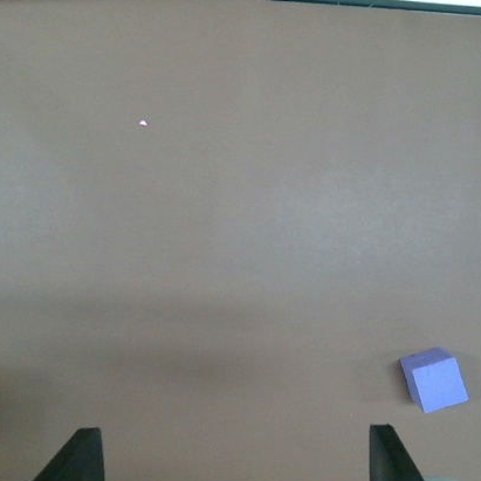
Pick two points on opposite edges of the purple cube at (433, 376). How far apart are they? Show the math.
Actual size ≈ 7.4 cm
Edges: (425, 351), (443, 407)
Size in the image = √((443 - 425)² + (407 - 351)²) = 59 px
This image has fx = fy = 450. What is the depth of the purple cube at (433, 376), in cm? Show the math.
Distance = focal length · actual size / size in the image = 450 · 7.4 / 59 = 56.4 cm
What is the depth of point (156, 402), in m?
0.64
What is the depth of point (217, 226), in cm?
63.3
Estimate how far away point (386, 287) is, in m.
0.63
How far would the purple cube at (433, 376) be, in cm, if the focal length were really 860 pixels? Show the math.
Distance = focal length · actual size / size in the image = 860 · 7.4 / 59 = 107.9 cm
